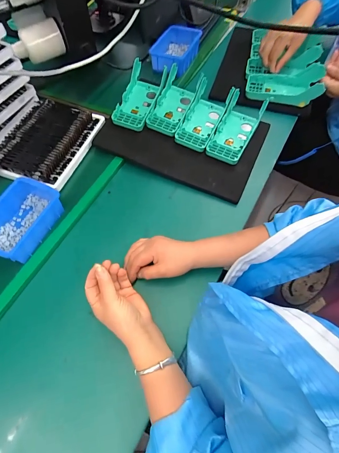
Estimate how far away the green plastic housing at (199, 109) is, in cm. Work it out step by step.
Edges: (206, 78), (176, 143)
True span ≈ 16.2 cm
Span in pixels = sqrt((206 - 176)^2 + (143 - 78)^2) = 72 px
Focal length ≈ 260 px
Depth = focal length * true span / span in pixels = 260 * 16.2 / 72 = 58.5 cm
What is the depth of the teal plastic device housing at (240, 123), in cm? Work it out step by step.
Edges: (239, 90), (210, 156)
True span ≈ 16.0 cm
Span in pixels = sqrt((239 - 210)^2 + (156 - 90)^2) = 72 px
Depth = focal length * true span / span in pixels = 260 * 16.0 / 72 = 57.8 cm
